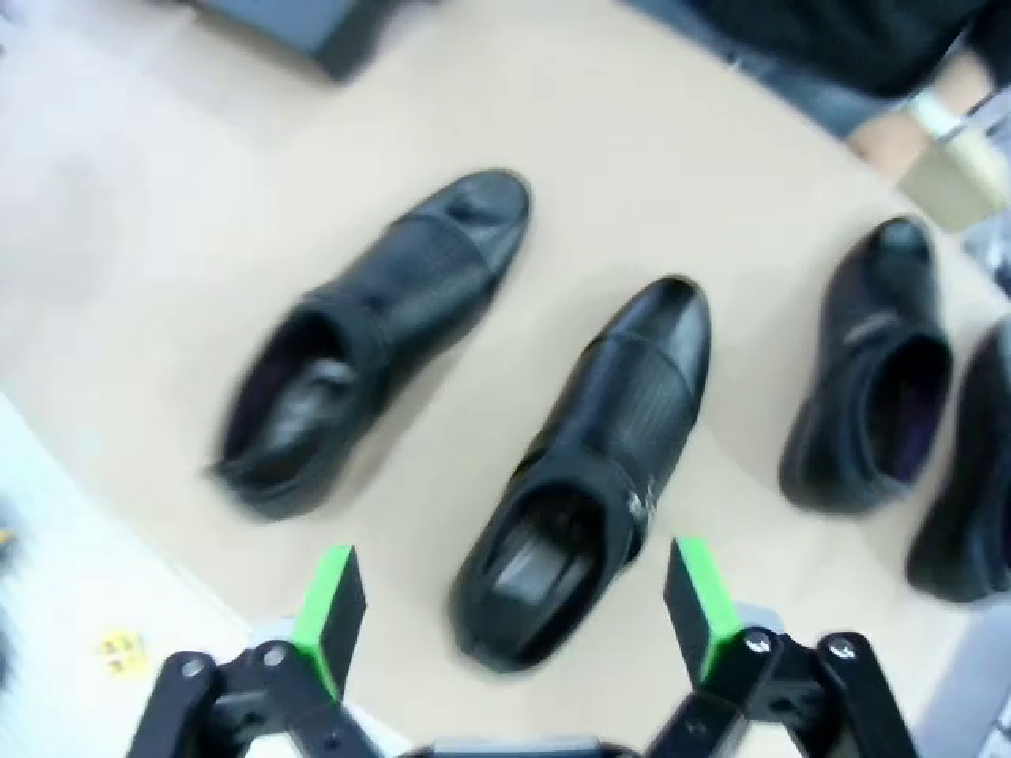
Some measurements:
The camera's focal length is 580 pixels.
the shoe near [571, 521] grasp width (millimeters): 72
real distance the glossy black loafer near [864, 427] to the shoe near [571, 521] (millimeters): 188
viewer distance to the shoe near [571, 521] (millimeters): 283
